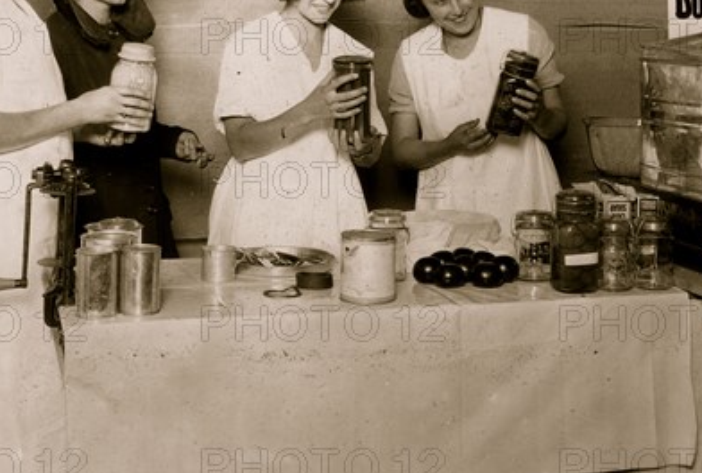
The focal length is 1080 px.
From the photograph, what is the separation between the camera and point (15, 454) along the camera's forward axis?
327 cm

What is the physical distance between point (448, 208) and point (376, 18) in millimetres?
1106

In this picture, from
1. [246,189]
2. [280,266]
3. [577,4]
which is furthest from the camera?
[577,4]

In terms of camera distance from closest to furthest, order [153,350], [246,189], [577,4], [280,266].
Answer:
[153,350], [280,266], [246,189], [577,4]

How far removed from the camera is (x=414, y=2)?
4.16 metres

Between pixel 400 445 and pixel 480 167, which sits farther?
pixel 480 167

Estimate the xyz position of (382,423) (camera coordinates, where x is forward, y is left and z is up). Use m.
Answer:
(2.81, -0.08, -0.49)

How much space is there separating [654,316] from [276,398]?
3.55 ft

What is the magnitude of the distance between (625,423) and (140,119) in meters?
1.59

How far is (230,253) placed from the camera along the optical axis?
315cm

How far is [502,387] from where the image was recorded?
2.89 meters

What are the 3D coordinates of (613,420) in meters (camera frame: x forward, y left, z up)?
(2.99, -0.73, -0.51)

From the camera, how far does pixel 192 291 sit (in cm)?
302

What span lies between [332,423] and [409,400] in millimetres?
214

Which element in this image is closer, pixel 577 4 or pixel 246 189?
pixel 246 189

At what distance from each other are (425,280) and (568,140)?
2.24m

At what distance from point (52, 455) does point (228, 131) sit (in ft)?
4.04

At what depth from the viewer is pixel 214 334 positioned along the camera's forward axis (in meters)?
2.71

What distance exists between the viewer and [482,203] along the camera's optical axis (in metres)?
4.15

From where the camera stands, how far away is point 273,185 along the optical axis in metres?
3.82

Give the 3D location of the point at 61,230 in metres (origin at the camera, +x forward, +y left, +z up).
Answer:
(2.83, 0.76, 0.02)

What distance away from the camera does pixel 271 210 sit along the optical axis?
3834 millimetres
